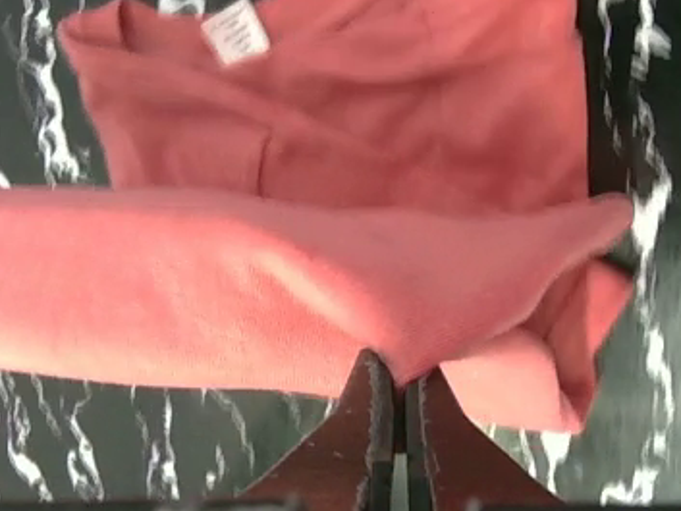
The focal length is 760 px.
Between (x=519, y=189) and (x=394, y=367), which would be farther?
(x=519, y=189)

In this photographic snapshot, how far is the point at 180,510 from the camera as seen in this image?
3.5 cm

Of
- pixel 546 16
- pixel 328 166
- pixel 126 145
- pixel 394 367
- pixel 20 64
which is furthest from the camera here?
pixel 20 64

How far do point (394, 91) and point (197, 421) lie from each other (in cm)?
22.7

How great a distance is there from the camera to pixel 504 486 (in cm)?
8.0

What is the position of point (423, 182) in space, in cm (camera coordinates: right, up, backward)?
(3.6, 3.1, -32.4)

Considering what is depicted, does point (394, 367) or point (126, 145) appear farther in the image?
point (126, 145)

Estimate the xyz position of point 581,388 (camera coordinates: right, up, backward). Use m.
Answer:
(0.101, -0.055, -0.307)

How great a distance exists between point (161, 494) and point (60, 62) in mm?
258

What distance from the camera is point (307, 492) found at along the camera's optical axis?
0.08 metres

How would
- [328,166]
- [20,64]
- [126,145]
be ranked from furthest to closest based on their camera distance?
[20,64] > [126,145] > [328,166]

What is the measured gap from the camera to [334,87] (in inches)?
13.22

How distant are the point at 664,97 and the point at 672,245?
0.193ft

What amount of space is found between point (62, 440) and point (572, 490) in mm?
328

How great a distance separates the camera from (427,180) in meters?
0.32

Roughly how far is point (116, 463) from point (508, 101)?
1.099 feet

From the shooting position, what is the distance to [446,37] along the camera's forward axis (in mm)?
308

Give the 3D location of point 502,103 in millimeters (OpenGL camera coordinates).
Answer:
(66, 61, -301)

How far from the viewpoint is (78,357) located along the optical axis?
0.610 ft

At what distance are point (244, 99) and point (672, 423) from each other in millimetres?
239

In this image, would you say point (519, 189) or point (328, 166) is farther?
point (328, 166)

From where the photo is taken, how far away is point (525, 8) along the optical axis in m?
0.29

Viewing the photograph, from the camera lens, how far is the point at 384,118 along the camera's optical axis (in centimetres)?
32.9
